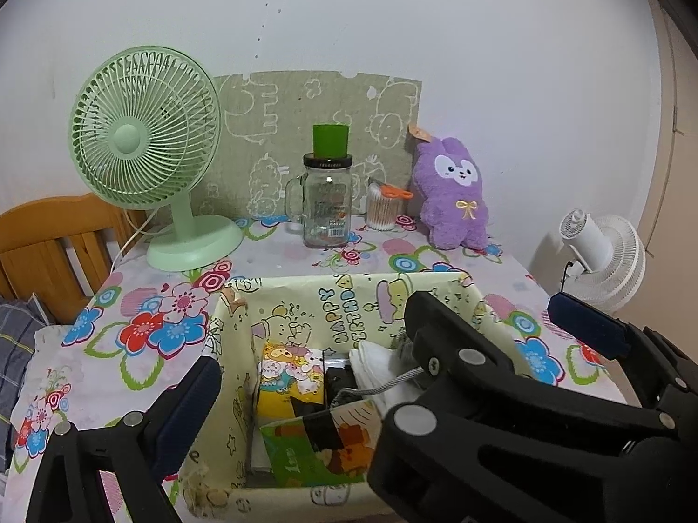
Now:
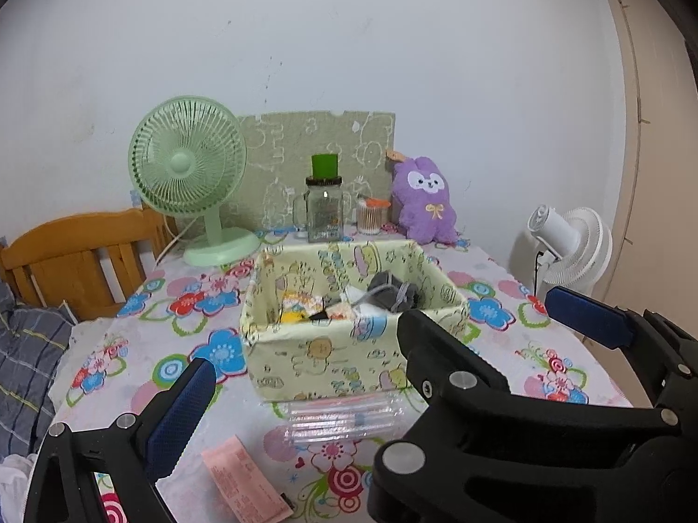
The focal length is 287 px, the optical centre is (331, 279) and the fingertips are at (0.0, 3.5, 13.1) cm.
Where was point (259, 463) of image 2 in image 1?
out of view
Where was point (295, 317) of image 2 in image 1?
[281, 401]
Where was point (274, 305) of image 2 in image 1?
[250, 367]
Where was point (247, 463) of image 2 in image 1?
out of view
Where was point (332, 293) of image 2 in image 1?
[337, 345]
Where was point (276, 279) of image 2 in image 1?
[252, 326]
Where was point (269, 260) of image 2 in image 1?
[240, 301]
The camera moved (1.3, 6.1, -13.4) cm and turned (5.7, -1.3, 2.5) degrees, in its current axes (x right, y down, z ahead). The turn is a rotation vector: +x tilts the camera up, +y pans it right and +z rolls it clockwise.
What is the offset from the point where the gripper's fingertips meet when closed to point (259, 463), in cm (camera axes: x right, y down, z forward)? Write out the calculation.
Same point in image 1: out of view, so can't triangulate
Depth by eye ≈ 20.1 cm
Right of the camera ≈ -6.1 cm
Down from the camera ≈ 15.6 cm
Offset = (right, down, depth) - fingertips = (-6.1, 15.6, 20.1) - (0.0, 3.5, 13.1) = (-6.1, 12.1, 7.0) cm
Between the fingers? no
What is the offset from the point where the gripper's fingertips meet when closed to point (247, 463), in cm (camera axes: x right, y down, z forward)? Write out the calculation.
Same point in image 1: out of view, so can't triangulate
Depth by eye ≈ 19.2 cm
Right of the camera ≈ -6.9 cm
Down from the camera ≈ 15.1 cm
Offset = (right, down, depth) - fingertips = (-6.9, 15.1, 19.2) - (0.0, 3.5, 13.1) = (-6.9, 11.6, 6.1) cm
Between the fingers? no
